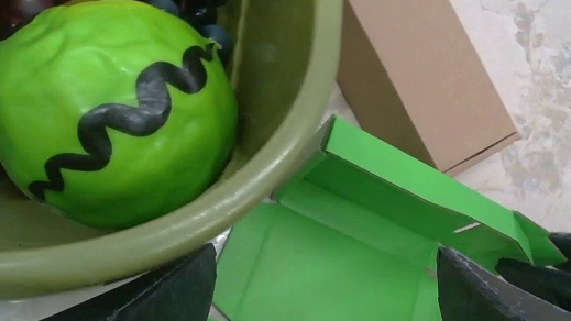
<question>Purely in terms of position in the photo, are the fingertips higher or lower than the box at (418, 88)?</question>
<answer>Lower.</answer>
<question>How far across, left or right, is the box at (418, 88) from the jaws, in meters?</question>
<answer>Right: 0.057 meters.</answer>
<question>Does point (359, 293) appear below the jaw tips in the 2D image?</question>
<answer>Yes.</answer>
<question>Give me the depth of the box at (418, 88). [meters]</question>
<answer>0.290 meters.</answer>
